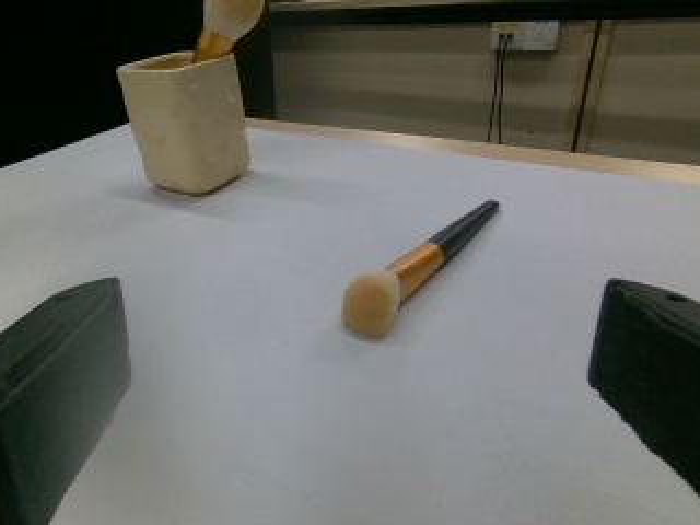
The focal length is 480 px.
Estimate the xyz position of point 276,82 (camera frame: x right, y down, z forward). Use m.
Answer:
(-0.273, -0.669, 1.743)

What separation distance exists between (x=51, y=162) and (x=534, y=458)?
1.864ft

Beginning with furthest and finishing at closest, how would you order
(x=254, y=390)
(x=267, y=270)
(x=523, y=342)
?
1. (x=267, y=270)
2. (x=523, y=342)
3. (x=254, y=390)

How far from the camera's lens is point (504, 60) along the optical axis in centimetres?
138.9

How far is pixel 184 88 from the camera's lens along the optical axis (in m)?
0.365

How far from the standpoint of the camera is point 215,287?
0.962 feet

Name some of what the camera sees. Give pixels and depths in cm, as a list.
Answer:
- makeup brush (224, 25): 37.7 cm
- cream square cup (184, 121): 37.5 cm

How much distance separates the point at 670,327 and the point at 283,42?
5.881ft

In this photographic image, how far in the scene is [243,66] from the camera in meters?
1.290

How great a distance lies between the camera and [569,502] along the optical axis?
0.170m

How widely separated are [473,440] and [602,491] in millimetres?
45

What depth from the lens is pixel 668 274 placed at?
0.283m

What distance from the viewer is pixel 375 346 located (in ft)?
0.792

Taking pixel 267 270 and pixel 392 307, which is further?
pixel 267 270

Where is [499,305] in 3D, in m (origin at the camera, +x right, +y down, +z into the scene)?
(0.081, 0.023, 0.266)

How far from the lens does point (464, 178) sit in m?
0.417

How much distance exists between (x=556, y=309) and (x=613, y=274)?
0.053m

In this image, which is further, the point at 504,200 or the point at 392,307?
the point at 504,200
